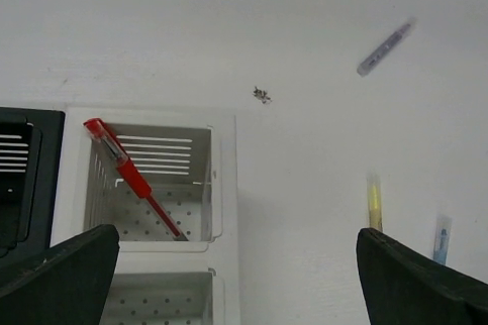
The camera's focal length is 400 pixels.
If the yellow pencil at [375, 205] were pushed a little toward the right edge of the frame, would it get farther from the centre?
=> yes
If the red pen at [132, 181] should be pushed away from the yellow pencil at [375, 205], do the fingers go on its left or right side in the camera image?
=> right
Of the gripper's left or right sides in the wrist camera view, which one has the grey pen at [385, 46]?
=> right
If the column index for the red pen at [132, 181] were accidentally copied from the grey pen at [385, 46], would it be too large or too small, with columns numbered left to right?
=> too large
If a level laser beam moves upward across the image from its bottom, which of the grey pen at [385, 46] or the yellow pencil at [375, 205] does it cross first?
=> the yellow pencil
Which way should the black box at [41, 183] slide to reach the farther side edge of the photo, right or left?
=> right
